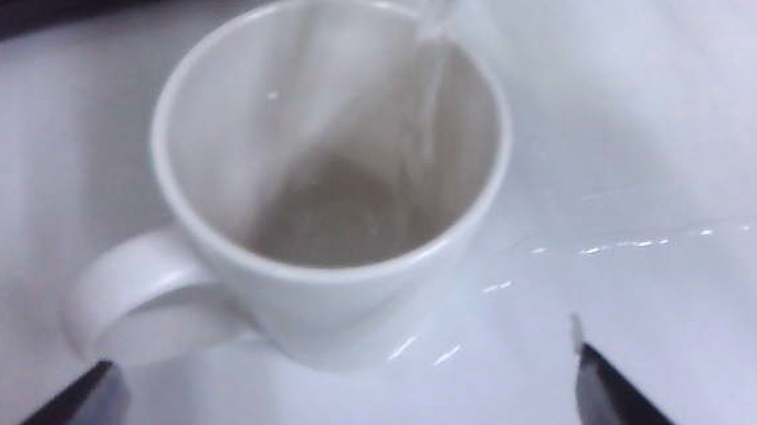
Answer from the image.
The arm brings its fingertips to the white cup by translating the gripper 25mm left, 1mm up and 102mm forward.
